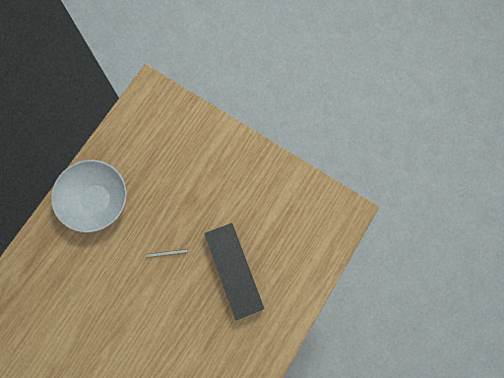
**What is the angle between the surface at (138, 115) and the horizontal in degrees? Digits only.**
0

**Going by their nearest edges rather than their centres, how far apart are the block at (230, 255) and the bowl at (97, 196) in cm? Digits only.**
17

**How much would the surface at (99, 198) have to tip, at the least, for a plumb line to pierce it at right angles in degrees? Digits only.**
0

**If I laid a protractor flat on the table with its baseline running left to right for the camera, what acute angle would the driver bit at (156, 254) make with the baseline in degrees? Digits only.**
7

